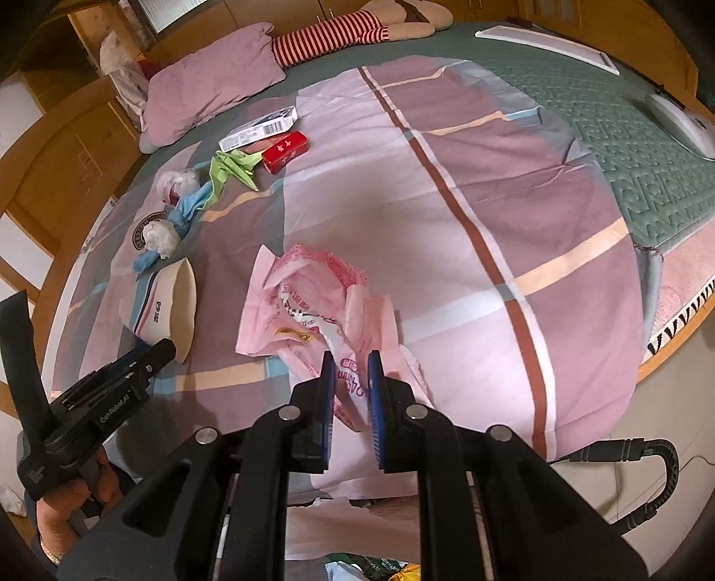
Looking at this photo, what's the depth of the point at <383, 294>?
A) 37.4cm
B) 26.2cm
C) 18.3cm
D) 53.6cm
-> C) 18.3cm
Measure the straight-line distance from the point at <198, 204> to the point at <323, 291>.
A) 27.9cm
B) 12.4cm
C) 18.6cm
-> A) 27.9cm
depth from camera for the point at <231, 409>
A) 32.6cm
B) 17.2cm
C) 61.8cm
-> B) 17.2cm
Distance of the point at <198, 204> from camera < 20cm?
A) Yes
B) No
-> B) No
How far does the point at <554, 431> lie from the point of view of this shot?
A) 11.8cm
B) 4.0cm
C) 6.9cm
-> A) 11.8cm
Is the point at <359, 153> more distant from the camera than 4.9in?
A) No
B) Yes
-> B) Yes
